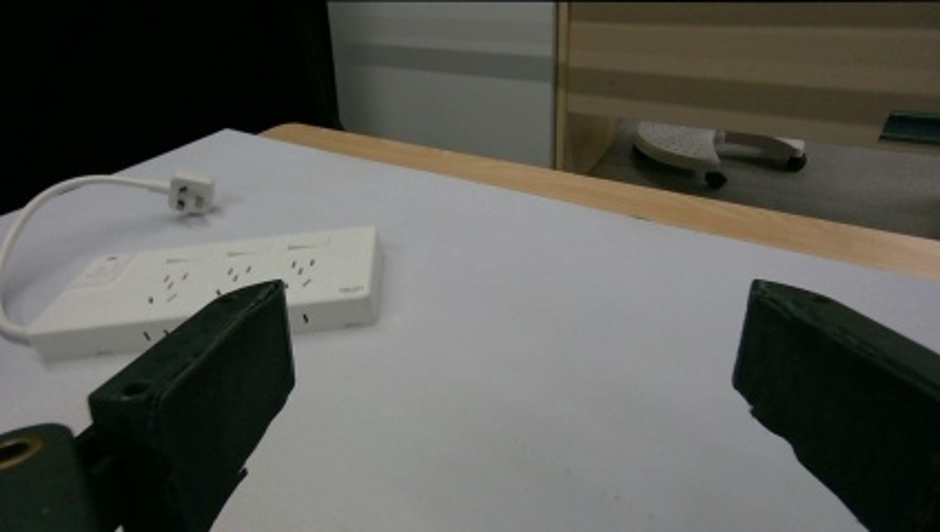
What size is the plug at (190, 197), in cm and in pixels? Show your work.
True span ≈ 3.5 cm
Edges: (188, 214), (194, 176)
Apparent span = √((194 - 188)² + (214 - 176)²) = 38 px
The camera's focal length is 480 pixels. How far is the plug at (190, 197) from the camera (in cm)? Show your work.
Depth = focal length × true span / apparent span = 480 × 3.5 / 38 = 44.2 cm
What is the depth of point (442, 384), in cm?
26.7
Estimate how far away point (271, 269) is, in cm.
32.8
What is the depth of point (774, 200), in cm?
158.5
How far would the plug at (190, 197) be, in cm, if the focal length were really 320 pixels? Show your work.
Depth = focal length × true span / apparent span = 320 × 3.5 / 38 = 29.5 cm
